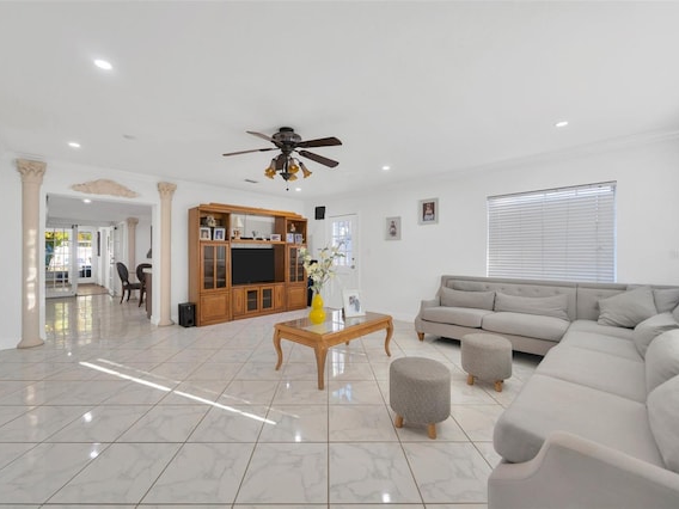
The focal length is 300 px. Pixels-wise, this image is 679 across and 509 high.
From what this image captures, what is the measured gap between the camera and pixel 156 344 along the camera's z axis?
3.92 m

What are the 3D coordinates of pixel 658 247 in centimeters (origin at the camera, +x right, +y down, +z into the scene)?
(345, -7, 338)

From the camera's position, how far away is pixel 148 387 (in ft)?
8.75

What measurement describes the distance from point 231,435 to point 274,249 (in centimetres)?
457

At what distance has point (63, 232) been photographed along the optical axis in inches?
329

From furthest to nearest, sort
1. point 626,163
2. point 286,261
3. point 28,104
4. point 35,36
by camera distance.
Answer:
point 286,261 → point 626,163 → point 28,104 → point 35,36

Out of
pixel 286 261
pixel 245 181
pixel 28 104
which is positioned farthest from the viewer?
pixel 286 261

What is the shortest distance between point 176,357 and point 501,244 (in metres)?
4.58

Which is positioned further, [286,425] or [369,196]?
[369,196]

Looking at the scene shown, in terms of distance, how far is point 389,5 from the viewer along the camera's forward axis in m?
1.54

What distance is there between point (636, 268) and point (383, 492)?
3817 mm

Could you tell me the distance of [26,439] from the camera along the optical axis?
74.5 inches

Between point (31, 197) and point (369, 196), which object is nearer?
point (31, 197)

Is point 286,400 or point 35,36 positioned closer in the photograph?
point 35,36

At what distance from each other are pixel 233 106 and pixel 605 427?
313cm

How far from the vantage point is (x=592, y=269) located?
3.76 metres

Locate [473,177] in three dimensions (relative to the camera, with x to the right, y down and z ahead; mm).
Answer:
(2043, -1181, 4657)

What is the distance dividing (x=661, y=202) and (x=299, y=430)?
14.3 feet

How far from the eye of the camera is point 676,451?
103 cm

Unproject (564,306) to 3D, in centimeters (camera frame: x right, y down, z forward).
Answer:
(262, 61, 360)

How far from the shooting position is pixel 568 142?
11.5ft

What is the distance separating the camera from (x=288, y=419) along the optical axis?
2191mm

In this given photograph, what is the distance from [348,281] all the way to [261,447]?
4.47 metres
